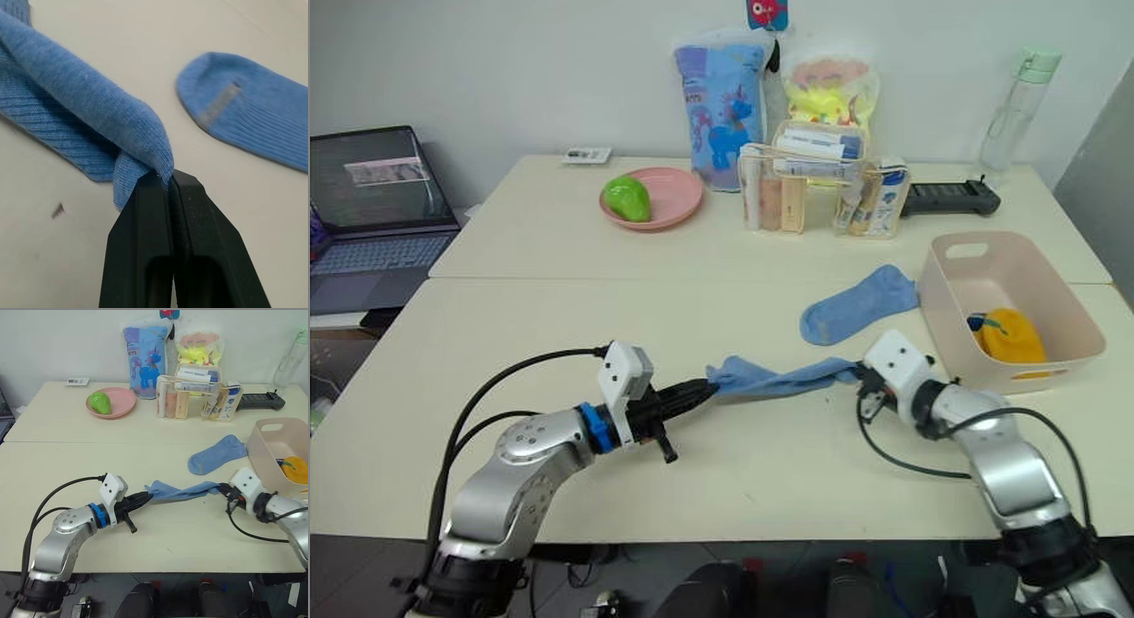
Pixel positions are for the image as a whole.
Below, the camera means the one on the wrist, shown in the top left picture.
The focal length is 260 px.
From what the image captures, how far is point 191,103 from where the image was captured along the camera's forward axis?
6.15 inches

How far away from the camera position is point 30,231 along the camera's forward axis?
0.327 ft

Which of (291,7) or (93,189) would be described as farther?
(291,7)

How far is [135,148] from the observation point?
3.86 inches

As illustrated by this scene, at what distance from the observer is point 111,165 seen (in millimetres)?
115

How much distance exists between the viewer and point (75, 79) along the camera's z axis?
9.5cm

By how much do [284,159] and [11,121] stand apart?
0.487 ft

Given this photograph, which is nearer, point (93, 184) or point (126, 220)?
point (126, 220)

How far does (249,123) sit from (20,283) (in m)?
0.140

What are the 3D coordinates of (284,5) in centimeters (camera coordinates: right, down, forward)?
(14.0, -16.0, 27.9)

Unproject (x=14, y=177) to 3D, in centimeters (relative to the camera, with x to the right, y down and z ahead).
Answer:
(-5.9, 1.0, 10.7)

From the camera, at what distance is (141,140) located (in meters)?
0.094

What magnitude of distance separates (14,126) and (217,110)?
0.362 feet

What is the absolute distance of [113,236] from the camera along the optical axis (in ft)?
0.213

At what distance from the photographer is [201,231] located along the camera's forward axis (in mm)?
63

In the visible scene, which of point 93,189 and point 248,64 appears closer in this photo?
point 93,189

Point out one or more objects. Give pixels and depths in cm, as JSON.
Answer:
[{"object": "flat sock", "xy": [274, 119], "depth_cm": 16.4}]

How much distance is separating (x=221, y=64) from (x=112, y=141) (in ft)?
0.354
